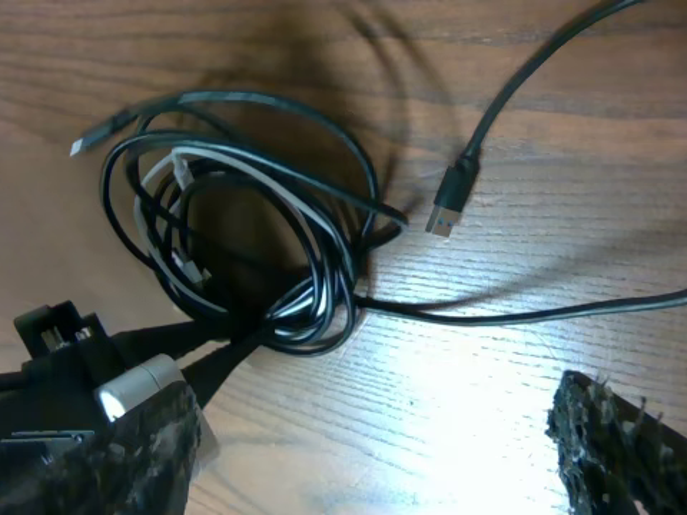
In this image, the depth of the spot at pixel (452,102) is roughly 0.20 m.
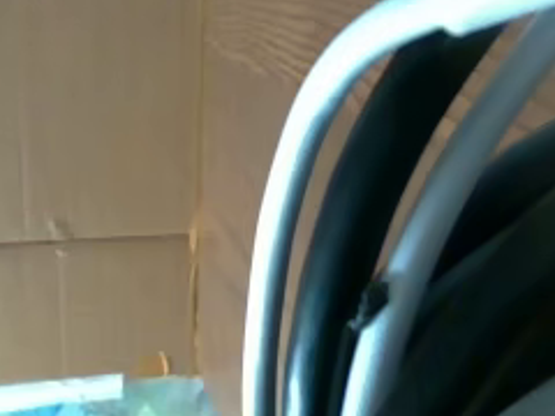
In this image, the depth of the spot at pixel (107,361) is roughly 1.04 m.
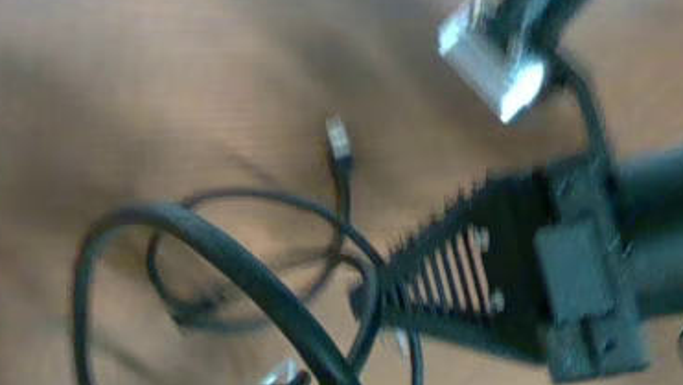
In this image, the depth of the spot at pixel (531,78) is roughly 0.21 m.
